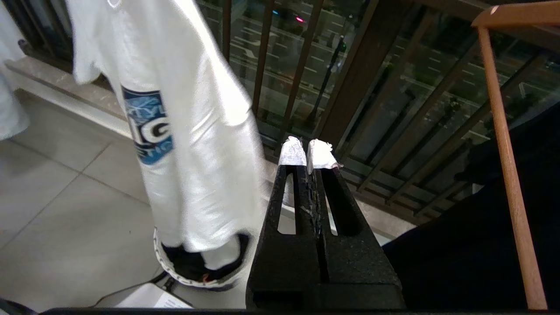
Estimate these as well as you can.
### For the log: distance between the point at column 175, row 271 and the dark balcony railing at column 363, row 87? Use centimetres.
Roughly 82.6 cm.

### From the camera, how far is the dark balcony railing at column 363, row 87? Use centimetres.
Roughly 84.4 cm.

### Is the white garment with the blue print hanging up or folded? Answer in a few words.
Hanging up.

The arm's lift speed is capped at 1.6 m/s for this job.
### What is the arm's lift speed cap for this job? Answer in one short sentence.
The lift speed is capped at 1.6 m/s.

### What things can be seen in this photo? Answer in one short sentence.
A white shirt, a black gripper, a dark railing, a wooden hanger, dark fabric and a tiled floor are in view.

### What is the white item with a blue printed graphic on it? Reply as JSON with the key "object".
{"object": "shirt"}

